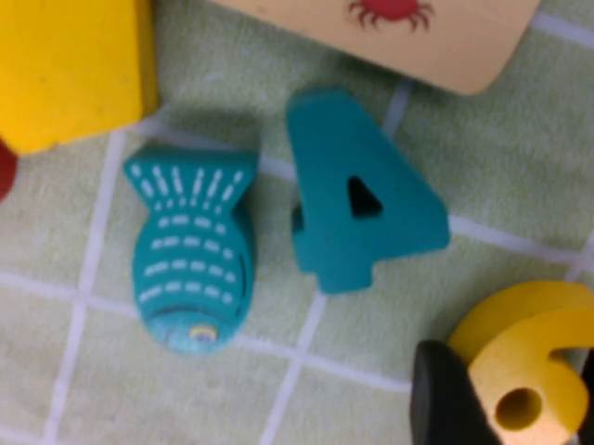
Question: Checking: how far is the yellow block seen at 70,66 from my camera right now? Report lengths in centimeters. Digits only.
Answer: 10

Question: What's the depth to the teal fish seen at 191,250? Report lengths in centimeters. Digits only.
Answer: 12

Question: Please estimate how far the teal fish seen at 191,250 lies from the yellow block seen at 70,66. Report lengths in centimeters. Digits only.
Answer: 4

Question: How far does the camera sit from the spot at 486,320? Report lengths in centimeters. Digits only.
Answer: 12

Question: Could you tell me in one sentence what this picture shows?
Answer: A close-up view of colourful toy pieces on a pale surface with a grid of light lines, including a teal fish, a teal number 4, a yellow block and a tile with a red crab, with a rounded yellow piece by the dark gripper fingers at the lower right.

